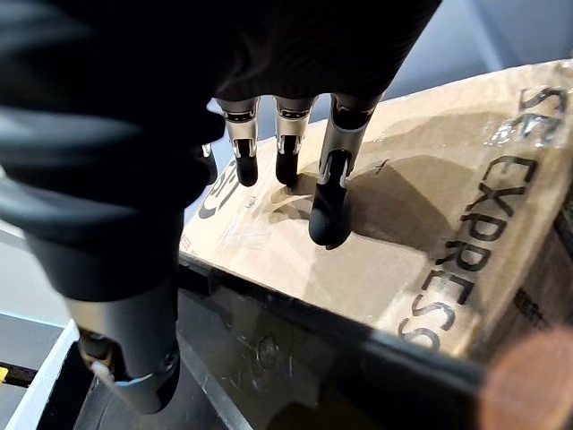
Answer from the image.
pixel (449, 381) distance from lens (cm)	6.0
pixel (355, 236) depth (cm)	12.4
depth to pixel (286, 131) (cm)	15.2
